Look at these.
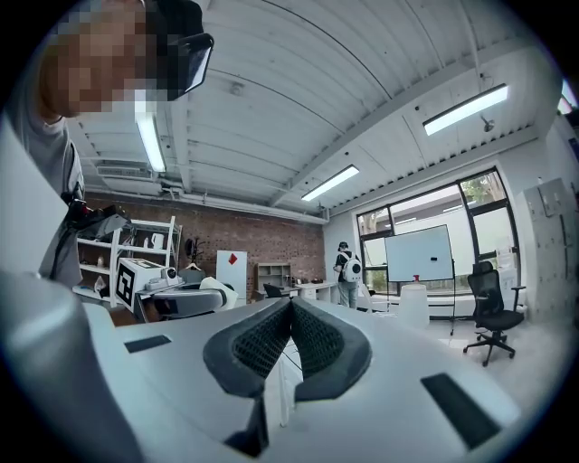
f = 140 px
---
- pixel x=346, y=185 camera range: 286 centimeters.
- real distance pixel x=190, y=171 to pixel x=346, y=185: 322 centimeters.
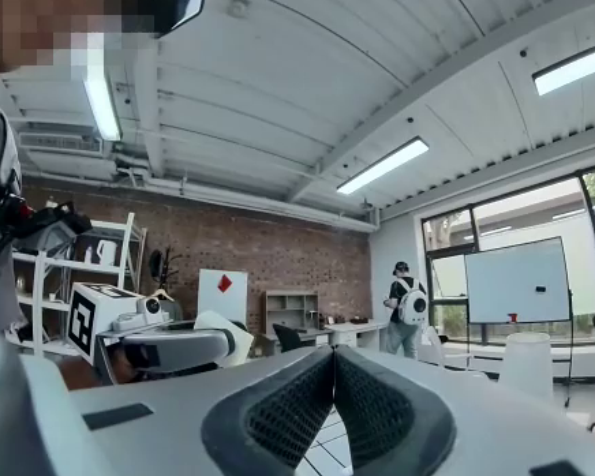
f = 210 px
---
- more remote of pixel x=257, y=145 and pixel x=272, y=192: Pixel x=272, y=192.
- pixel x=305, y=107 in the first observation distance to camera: 120 centimeters.
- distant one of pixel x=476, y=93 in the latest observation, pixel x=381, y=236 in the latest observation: Pixel x=381, y=236 in the latest observation.
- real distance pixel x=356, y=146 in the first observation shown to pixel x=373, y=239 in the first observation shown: 247 centimeters.
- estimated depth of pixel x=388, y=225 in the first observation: 299 centimeters.
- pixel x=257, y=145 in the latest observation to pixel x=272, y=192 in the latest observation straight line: 122 centimeters.
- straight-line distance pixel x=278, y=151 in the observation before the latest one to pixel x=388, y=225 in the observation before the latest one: 304 centimeters.
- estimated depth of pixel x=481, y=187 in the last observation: 224 centimeters.
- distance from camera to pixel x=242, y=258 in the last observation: 301 centimeters.
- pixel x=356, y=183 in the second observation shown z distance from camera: 229 centimeters.
